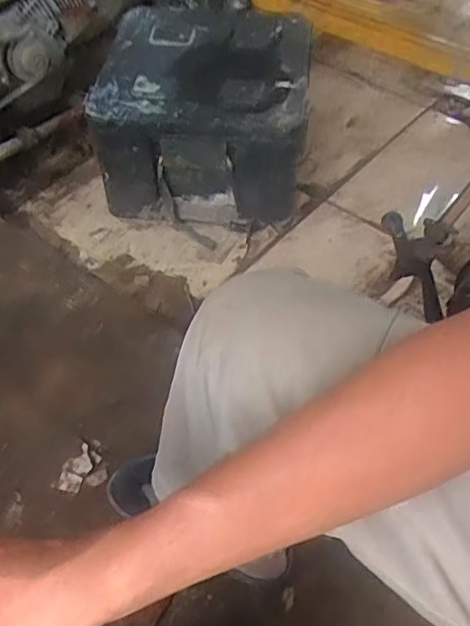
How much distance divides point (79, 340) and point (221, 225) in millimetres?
355

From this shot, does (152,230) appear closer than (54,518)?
No

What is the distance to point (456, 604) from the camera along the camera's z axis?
0.365m

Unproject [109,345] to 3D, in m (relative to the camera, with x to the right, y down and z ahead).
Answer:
(-0.199, 0.052, 0.951)

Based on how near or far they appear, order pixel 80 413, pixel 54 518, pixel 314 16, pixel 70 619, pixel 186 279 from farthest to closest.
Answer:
pixel 314 16
pixel 186 279
pixel 80 413
pixel 54 518
pixel 70 619

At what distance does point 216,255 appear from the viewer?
1.116m

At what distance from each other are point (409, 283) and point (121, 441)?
21.11 inches

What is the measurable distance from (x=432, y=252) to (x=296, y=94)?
0.353 metres

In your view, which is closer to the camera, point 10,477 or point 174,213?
point 10,477

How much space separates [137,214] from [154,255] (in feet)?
0.312

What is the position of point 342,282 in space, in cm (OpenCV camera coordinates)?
(19.3, -5.4, 109.5)

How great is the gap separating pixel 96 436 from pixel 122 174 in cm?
45.8

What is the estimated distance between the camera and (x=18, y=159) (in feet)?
3.750

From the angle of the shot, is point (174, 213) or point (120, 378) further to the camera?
point (174, 213)

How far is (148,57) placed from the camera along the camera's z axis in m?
1.087

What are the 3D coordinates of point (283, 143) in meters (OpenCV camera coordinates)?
(0.078, -0.274, 0.988)

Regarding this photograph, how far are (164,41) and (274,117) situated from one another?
29.2cm

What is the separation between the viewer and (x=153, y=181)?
3.515ft

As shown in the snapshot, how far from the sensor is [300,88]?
1.012 metres

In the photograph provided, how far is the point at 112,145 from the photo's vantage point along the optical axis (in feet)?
3.285

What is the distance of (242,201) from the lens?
1109mm

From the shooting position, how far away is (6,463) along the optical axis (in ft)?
2.744

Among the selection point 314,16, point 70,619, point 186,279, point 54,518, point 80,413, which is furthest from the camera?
point 314,16
